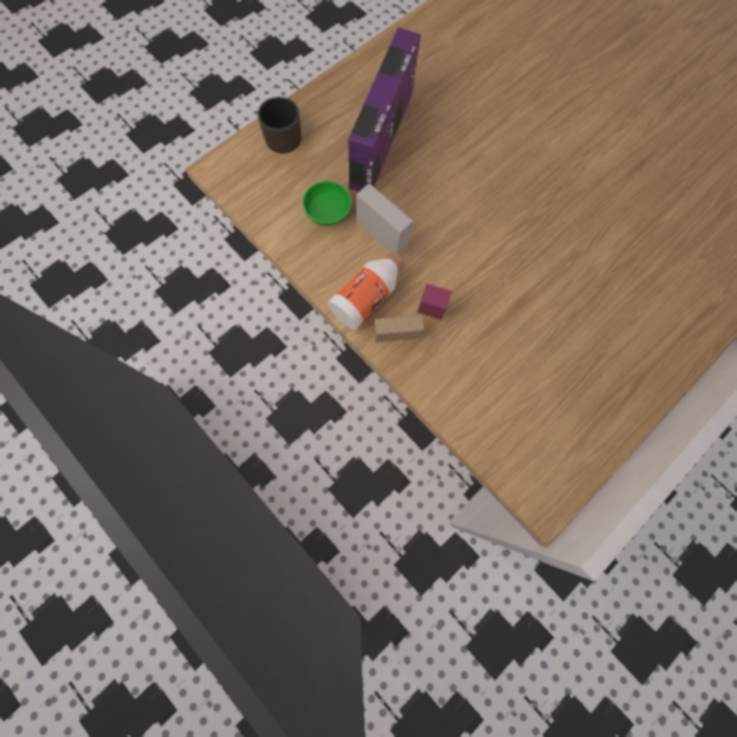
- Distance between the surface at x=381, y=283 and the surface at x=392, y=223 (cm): 9.1
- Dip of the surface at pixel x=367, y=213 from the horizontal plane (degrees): 89
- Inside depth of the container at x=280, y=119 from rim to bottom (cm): 5.2
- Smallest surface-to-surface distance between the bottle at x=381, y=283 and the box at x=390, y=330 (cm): 1.4
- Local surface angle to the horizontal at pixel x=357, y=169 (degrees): 90
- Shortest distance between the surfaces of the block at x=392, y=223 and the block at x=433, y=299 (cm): 7.8
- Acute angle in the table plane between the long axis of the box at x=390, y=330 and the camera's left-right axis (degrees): 6
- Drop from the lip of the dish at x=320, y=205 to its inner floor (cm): 1.9
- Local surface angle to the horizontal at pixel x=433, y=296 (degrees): 2
